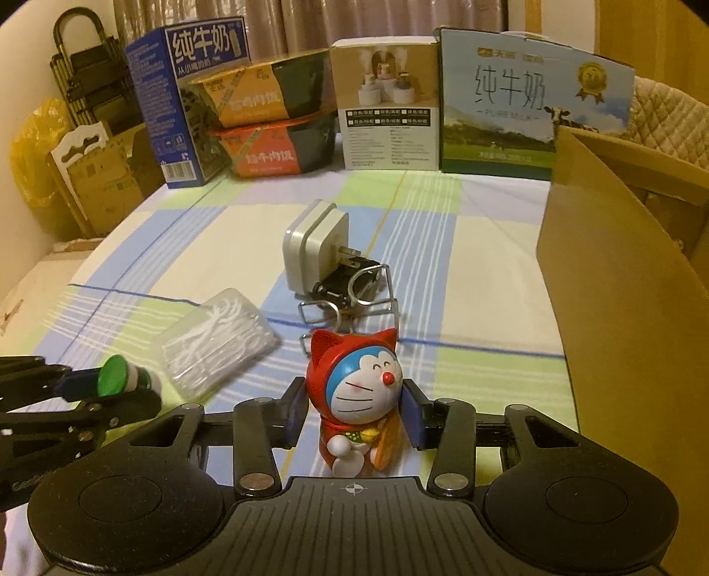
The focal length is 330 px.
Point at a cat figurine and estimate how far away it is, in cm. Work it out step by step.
Position in the image: (353, 376)
Opposite edges: (312, 403), (397, 402)
Apparent span = √((397 − 312)² + (403 − 402)²) = 85 px
Real span ≈ 3.4 cm
Depth = focal length × real span / apparent span = 330 × 3.4 / 85 = 13.2 cm
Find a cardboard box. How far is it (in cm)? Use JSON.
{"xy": [629, 298], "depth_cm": 12.0}
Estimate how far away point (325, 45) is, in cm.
102.3
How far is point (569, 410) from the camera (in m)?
0.177
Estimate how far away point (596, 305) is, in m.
0.157
